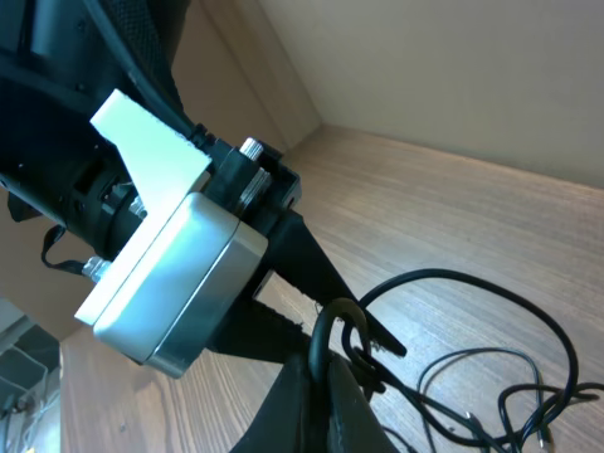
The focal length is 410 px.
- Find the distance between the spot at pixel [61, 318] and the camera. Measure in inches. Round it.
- It's roughly 35 inches from the lens.
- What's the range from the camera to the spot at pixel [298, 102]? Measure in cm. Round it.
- The spot at pixel [298, 102] sits about 98 centimeters away.
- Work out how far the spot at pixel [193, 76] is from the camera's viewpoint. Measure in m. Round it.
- Around 0.85 meters.
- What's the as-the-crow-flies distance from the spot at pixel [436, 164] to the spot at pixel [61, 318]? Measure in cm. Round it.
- I'd say 83 centimeters.
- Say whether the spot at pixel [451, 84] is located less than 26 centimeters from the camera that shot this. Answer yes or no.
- No.
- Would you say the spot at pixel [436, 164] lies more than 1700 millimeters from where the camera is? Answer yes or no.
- No.
